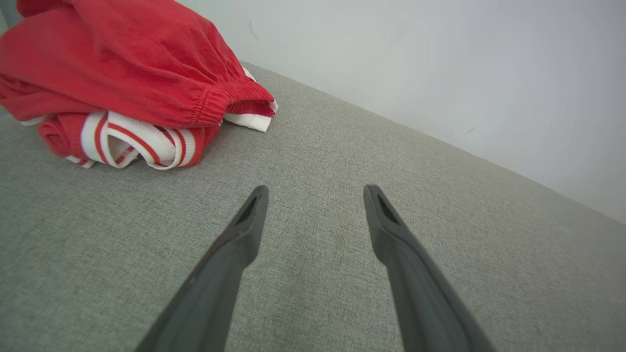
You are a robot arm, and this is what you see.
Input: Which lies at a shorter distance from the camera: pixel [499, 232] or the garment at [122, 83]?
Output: The garment at [122, 83].
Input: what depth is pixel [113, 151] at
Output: 16.1 cm.
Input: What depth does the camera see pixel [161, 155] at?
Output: 16.1 cm.
